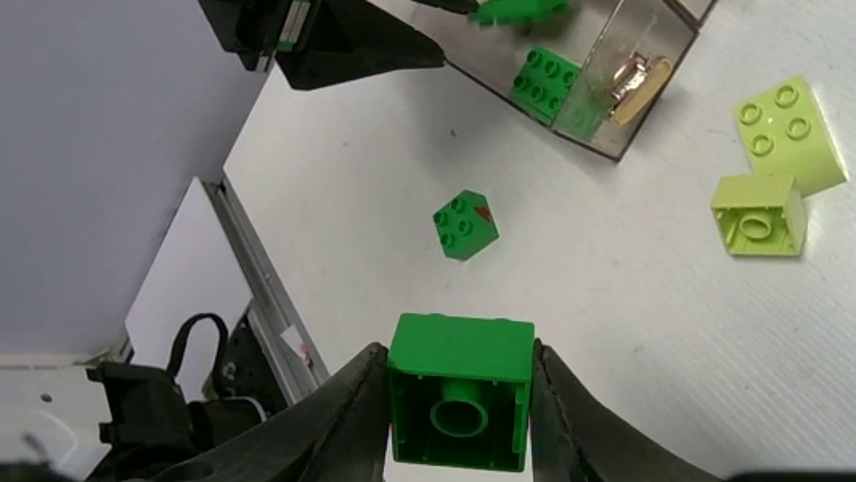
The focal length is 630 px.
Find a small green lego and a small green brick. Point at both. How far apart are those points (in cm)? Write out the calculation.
Small green lego: pixel (458, 368), depth ≈ 13.4 cm
Small green brick: pixel (782, 127), depth ≈ 27.2 cm
Difference across the image ≈ 16.0 cm
Depth difference = 27.2 − 13.4 = 13.8 cm
Distance = √(difference across the image² + depth difference²) = √(16.0² + 13.8²) = 21.1 cm
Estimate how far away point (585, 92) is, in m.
0.295
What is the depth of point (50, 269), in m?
0.666
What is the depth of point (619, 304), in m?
0.338
